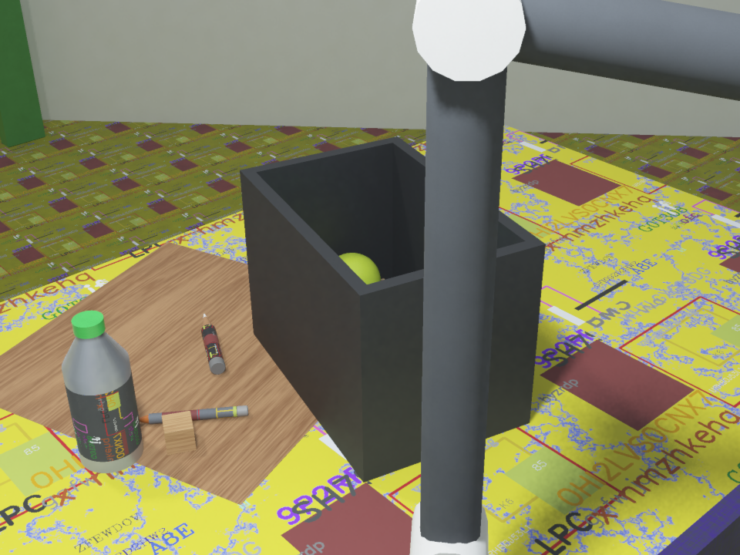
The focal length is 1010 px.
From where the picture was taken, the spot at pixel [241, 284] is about 1.3 m away.
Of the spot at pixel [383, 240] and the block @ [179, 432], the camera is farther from the spot at pixel [383, 240].
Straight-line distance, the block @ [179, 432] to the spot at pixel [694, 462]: 0.5 m.
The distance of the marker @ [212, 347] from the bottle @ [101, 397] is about 0.2 m.
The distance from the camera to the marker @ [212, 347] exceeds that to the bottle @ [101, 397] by 0.2 m.
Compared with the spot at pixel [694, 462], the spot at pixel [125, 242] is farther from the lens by 2.3 m.
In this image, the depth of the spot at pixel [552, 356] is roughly 1.2 m.
